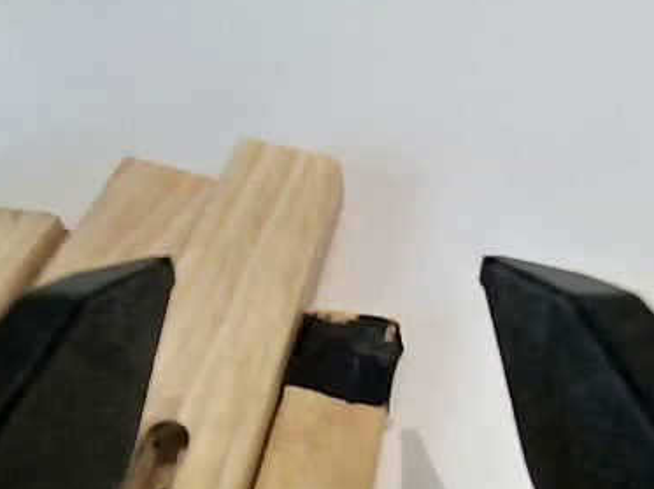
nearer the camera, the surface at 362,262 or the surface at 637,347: the surface at 637,347
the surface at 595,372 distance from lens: 6 cm
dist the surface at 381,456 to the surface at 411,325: 4 cm
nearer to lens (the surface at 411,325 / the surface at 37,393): the surface at 37,393
